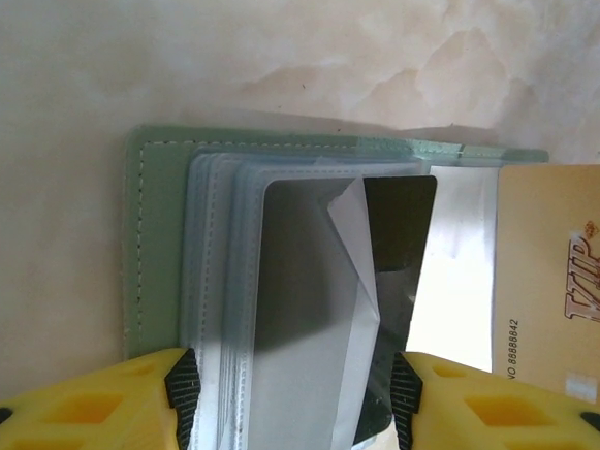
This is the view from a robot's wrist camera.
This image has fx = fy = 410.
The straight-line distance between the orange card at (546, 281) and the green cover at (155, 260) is 12.8 centimetres.
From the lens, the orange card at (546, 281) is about 14.0 centimetres away.
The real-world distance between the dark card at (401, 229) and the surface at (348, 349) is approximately 3.5 centimetres.
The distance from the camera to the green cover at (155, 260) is 8.9 centimetres.
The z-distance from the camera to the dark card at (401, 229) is 10.7 centimetres.
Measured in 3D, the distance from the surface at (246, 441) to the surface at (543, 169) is 12.4 centimetres.
